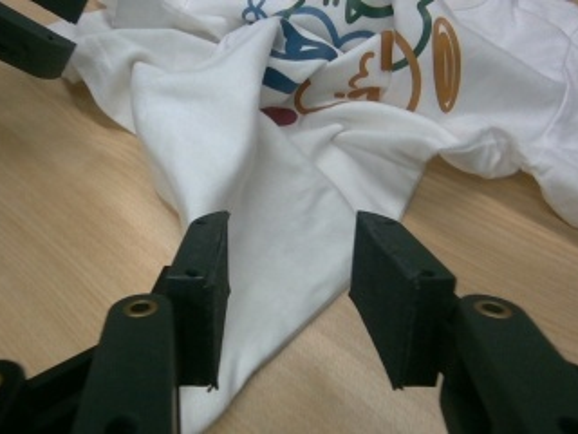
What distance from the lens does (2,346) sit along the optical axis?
149mm

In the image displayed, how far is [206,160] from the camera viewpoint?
0.508 feet

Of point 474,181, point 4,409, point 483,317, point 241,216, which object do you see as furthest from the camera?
point 474,181

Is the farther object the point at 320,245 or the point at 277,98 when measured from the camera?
the point at 277,98

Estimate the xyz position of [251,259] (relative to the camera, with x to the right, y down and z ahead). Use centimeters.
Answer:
(-1.7, 1.9, 17.1)

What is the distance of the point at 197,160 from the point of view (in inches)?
6.11

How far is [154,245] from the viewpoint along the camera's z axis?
0.579ft

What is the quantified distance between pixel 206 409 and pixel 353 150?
0.459 ft

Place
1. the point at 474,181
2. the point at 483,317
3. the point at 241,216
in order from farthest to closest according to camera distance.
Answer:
the point at 474,181 > the point at 241,216 > the point at 483,317

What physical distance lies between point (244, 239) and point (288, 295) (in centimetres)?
3.1

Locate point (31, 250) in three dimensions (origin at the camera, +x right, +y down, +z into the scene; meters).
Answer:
(-0.120, 0.016, 0.173)

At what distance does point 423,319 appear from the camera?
7.5 cm

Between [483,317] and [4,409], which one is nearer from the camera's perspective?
[4,409]

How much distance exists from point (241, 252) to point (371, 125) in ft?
0.304

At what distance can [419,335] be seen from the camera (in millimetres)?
76

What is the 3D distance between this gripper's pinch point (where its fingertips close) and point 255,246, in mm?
63

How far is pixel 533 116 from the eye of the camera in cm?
20.6

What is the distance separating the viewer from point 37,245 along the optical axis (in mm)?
174

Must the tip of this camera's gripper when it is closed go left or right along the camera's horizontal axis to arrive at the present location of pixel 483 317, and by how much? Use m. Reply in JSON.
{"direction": "right", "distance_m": 0.033}

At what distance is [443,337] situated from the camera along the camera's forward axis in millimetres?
75

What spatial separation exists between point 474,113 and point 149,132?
0.530 ft

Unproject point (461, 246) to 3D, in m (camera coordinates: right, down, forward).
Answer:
(0.076, 0.013, 0.179)

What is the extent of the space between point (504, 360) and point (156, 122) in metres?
0.153

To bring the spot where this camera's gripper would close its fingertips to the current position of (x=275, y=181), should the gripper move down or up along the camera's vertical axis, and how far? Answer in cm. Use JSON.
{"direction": "up", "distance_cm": 2.5}

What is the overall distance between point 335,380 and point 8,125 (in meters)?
0.226

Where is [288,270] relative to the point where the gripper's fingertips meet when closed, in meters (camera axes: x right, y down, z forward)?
(0.000, 0.015, 0.058)
